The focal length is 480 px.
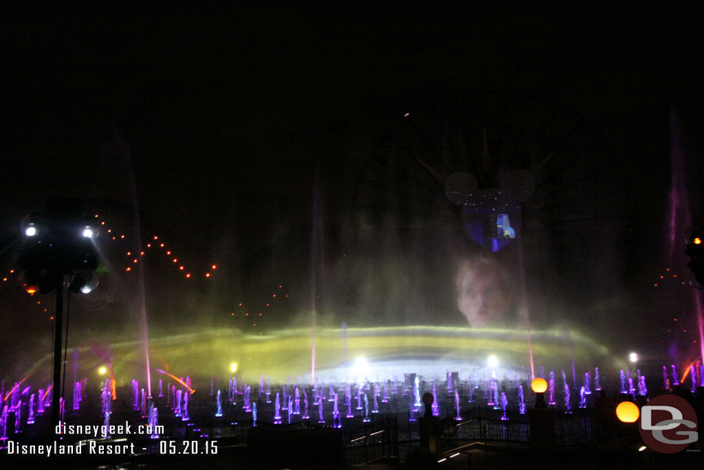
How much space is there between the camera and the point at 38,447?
1007cm

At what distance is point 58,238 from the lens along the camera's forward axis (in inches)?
317

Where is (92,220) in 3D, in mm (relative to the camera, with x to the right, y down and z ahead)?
(-4592, -255, 8570)

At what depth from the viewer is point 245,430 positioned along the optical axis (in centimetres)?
1510

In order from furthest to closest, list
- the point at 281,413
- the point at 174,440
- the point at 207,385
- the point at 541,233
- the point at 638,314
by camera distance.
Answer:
1. the point at 207,385
2. the point at 638,314
3. the point at 541,233
4. the point at 281,413
5. the point at 174,440

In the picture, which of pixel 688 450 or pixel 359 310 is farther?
pixel 359 310

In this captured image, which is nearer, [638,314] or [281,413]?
[281,413]

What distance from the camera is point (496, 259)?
1091 inches

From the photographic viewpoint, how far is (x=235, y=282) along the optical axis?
135 feet

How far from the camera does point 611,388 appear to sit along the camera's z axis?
25531 mm

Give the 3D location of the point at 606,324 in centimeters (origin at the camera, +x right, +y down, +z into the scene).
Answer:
(1591, 560, 3033)

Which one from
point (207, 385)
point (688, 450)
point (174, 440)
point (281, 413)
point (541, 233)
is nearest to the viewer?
point (688, 450)

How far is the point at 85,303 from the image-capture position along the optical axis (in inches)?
1169

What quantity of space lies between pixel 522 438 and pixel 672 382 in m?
10.6

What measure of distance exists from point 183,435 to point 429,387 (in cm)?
1712

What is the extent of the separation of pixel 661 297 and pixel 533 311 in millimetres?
8026

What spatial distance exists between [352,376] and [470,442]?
828 inches

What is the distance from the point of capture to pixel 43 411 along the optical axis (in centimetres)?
2486

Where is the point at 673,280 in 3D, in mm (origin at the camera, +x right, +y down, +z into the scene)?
(19722, 2784, 29719)

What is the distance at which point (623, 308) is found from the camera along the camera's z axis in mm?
30156

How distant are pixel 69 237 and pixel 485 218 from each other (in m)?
10.1

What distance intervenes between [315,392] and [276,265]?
1289 cm

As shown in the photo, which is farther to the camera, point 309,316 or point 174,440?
point 309,316
